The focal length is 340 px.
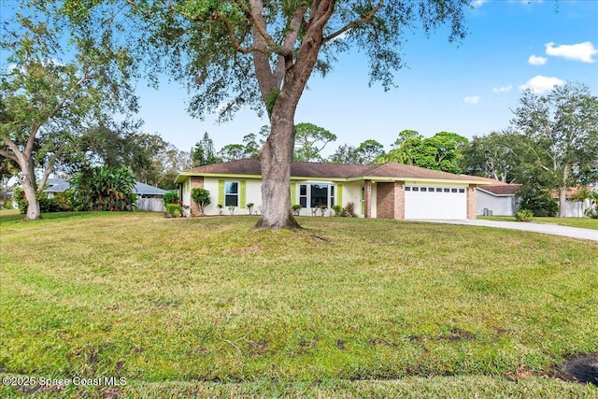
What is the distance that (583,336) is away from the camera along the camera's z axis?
3629mm

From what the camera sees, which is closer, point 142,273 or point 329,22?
point 142,273

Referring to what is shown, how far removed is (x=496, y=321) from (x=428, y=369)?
4.90ft

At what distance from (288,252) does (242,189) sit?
479 inches

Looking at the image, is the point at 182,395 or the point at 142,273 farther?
the point at 142,273

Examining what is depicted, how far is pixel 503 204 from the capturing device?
31.8m

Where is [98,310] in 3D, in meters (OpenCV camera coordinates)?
(-2.45, 1.36, 4.19)

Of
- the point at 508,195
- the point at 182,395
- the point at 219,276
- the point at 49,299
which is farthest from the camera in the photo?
the point at 508,195

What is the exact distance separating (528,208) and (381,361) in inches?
1215

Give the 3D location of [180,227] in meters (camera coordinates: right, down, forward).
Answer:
(-4.03, 0.96, 11.67)

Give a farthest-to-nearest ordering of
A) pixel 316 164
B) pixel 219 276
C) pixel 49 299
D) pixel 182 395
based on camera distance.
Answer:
1. pixel 316 164
2. pixel 219 276
3. pixel 49 299
4. pixel 182 395

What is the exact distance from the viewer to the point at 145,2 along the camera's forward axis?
7.12 metres

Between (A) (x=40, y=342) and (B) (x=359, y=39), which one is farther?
(B) (x=359, y=39)

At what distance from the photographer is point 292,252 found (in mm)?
7016

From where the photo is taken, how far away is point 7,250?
880cm

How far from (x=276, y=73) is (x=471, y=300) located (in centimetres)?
797

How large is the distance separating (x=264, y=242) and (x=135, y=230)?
21.1 ft

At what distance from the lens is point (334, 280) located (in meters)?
5.35

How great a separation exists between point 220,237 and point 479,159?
45802 millimetres

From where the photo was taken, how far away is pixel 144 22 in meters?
8.83

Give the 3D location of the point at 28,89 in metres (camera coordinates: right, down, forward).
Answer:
(-11.90, -4.85, 15.05)

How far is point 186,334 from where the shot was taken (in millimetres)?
3529

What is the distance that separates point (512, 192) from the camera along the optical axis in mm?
30844
